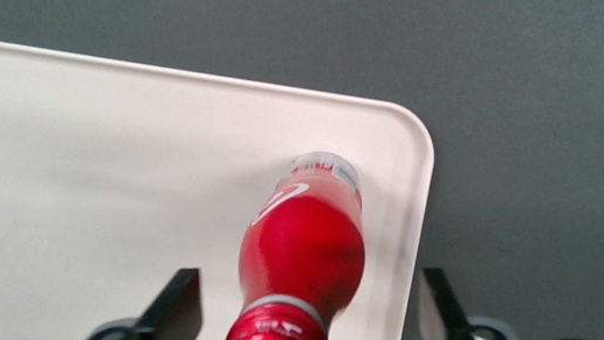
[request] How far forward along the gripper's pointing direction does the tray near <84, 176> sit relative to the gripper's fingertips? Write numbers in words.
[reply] One hundred forty-three millimetres.
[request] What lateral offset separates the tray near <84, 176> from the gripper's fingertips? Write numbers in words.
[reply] Left: one hundred fifty-seven millimetres.
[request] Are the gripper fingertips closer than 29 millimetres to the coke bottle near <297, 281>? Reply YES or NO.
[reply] YES.
